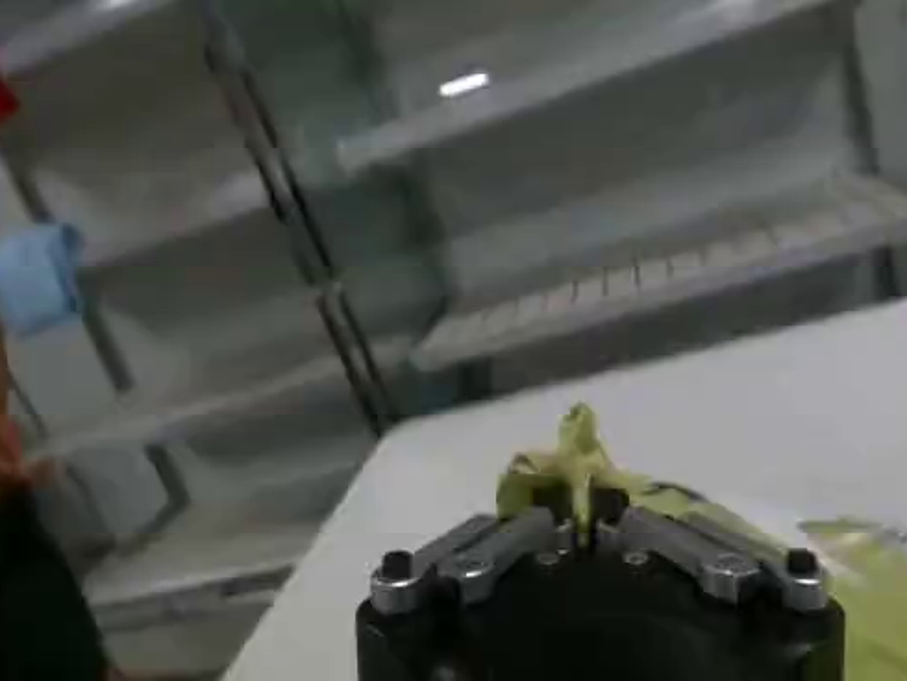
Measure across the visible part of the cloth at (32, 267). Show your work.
Real span ≈ 17.7 cm
Edge pixels: (19, 234), (55, 323)
Apparent span = sqrt((55 - 19)^2 + (323 - 234)^2) = 96 px
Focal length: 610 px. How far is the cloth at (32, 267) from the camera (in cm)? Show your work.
Distance from the camera = focal length * real span / apparent span = 610 * 17.7 / 96 = 112.5 cm
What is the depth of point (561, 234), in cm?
135.4
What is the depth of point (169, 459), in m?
1.72
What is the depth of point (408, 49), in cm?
126.3
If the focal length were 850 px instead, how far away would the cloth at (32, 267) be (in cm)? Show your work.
Distance from the camera = focal length * real span / apparent span = 850 * 17.7 / 96 = 156.7 cm
